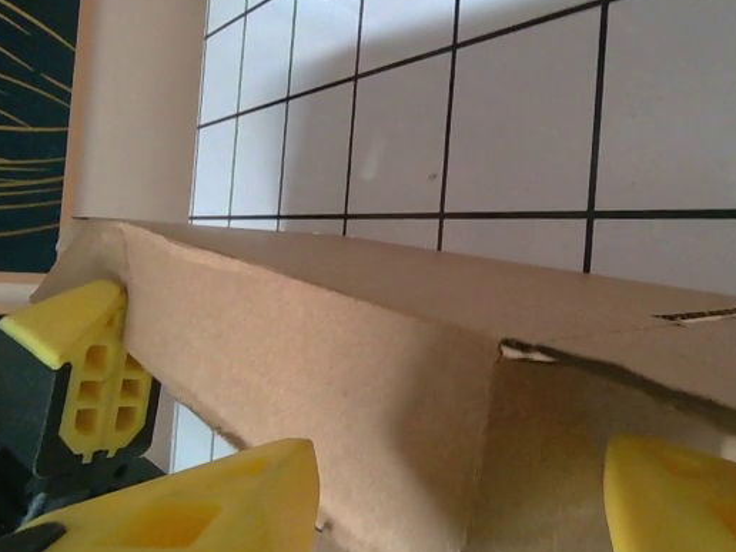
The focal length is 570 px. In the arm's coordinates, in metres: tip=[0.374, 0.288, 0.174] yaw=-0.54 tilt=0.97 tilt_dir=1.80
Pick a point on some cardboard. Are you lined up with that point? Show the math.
Cardboard: at (460, 387)
Going straight down, the gripper lands at: (461, 466)
Offset right in the picture ≈ 0.001 m
Offset up in the picture ≈ 0.014 m
Picture right, in the arm's axes = (cos(yaw), sin(yaw)) = (cos(-0.54), sin(-0.54)) = (0.858, -0.514)
Picture up, in the arm's axes = (-sin(yaw), cos(yaw)) = (0.514, 0.858)
Move = offset right × picture right + offset up × picture up = 0.001 × (0.858, -0.514) + 0.014 × (0.514, 0.858) = (0.008, 0.011) m
Target = tip + move = (0.374, 0.288) + (0.008, 0.011) = (0.382, 0.299) m
Distance to move = √(0.008² + 0.011²) = 0.014 m
Lined up (within 0.02 m)? 0.014 < 0.02, so yes
